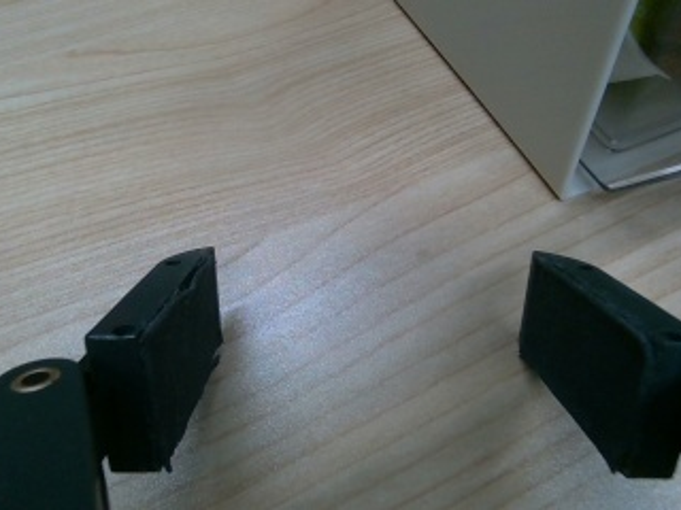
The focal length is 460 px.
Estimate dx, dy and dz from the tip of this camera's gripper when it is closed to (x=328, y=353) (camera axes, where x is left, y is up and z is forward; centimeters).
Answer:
(0.9, -1.5, -0.9)

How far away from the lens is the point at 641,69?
107mm

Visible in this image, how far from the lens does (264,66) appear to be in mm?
150

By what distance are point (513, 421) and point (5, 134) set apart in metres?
0.157

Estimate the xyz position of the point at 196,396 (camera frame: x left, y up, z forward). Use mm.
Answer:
(26, -25, 81)

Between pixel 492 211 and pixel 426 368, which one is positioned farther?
pixel 492 211

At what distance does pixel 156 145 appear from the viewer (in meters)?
0.133

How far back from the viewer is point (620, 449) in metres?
0.067

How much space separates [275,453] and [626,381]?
6.5cm

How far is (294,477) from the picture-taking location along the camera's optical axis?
9.2 centimetres

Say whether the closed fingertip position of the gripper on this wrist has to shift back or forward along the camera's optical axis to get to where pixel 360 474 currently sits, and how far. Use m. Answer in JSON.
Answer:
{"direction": "back", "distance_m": 0.021}

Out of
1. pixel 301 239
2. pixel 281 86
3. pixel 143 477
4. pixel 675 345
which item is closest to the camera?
pixel 675 345

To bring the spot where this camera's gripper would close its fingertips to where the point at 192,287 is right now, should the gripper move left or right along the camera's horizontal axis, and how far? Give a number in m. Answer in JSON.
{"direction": "left", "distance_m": 0.031}

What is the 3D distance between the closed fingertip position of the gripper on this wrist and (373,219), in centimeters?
1.9

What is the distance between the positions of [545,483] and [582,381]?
31 millimetres

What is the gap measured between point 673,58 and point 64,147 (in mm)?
153

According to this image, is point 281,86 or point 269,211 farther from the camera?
point 281,86

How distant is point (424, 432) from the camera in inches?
3.83

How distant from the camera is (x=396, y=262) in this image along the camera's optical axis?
0.384 ft

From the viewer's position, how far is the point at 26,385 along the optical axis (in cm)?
6.0

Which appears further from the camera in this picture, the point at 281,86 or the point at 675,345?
the point at 281,86

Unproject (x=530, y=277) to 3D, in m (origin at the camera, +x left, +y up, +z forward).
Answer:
(-0.036, -0.004, 0.090)

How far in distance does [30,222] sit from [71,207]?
11 millimetres

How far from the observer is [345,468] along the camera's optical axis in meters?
0.093

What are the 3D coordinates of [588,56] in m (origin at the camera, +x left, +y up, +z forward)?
(-0.054, 0.043, 0.102)

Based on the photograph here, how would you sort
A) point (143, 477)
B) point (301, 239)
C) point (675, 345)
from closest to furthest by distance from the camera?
1. point (675, 345)
2. point (143, 477)
3. point (301, 239)
